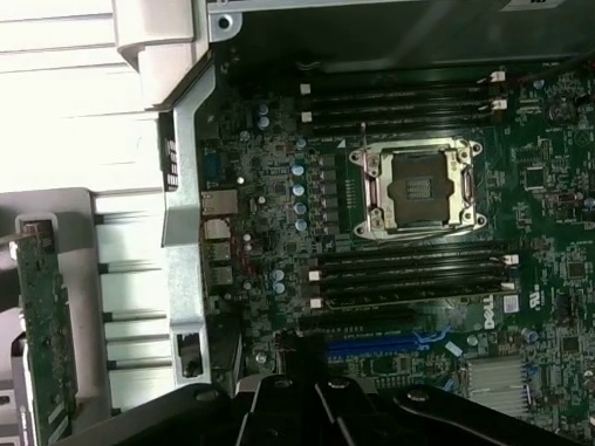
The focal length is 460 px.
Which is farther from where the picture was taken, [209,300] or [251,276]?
[251,276]

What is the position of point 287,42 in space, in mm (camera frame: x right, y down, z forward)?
(-6, -103, 261)

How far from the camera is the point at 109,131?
1.175 ft

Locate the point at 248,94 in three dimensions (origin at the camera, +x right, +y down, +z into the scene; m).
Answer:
(-0.037, -0.097, 0.345)

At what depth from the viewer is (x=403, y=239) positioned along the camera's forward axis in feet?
1.172

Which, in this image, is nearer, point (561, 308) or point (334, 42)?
point (334, 42)

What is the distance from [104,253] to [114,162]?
7.4cm

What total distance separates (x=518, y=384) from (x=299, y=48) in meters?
0.302

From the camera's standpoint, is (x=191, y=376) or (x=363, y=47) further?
(x=363, y=47)

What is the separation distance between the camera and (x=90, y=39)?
0.353 metres

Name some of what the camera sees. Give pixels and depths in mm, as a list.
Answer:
- gpu [48,328]: 306 mm

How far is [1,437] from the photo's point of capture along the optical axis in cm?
33.8

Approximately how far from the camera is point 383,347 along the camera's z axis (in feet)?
1.178

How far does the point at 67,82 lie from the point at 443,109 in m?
0.295

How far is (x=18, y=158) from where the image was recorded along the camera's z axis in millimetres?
356

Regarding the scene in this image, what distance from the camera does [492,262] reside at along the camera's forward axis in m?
0.361

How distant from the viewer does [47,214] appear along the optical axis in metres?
0.319

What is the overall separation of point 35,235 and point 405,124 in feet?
0.904
